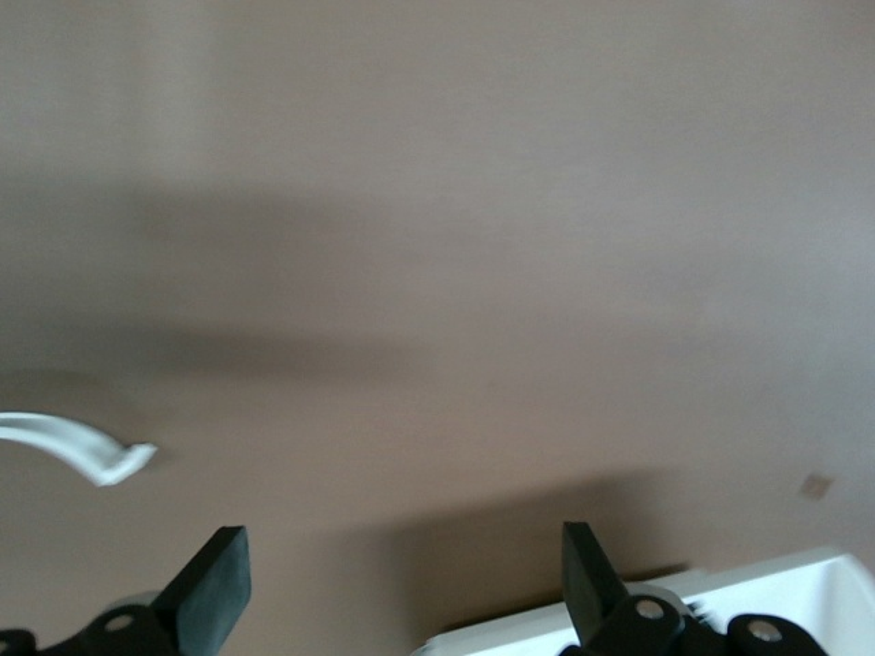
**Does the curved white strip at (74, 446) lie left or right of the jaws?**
Left.

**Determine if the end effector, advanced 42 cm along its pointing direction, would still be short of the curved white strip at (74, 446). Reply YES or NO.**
NO.

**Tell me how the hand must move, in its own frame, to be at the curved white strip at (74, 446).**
Left 23.2 cm, then down 2.8 cm, then forward 18.0 cm.

